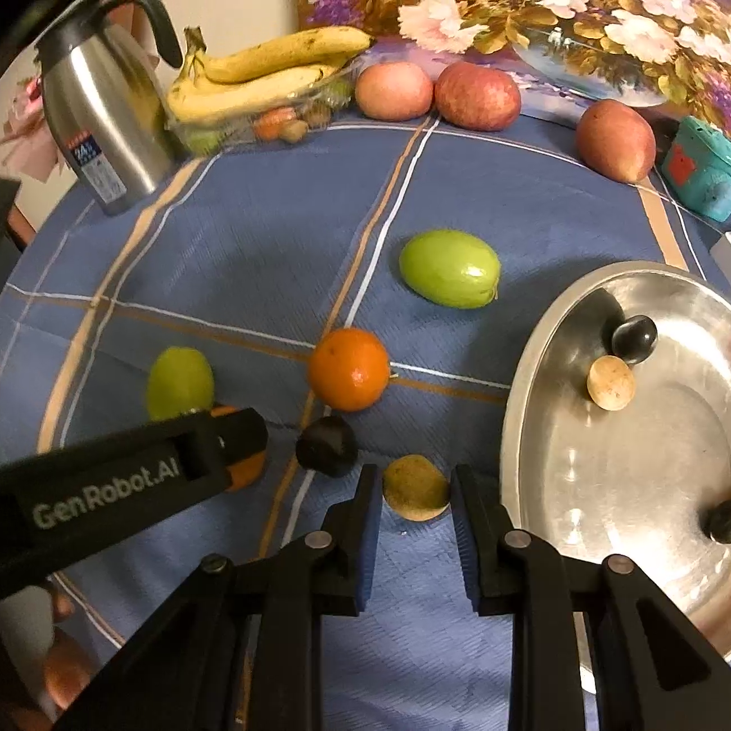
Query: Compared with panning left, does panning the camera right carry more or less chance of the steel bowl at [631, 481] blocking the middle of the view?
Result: More
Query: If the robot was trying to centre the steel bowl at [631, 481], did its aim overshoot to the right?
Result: No
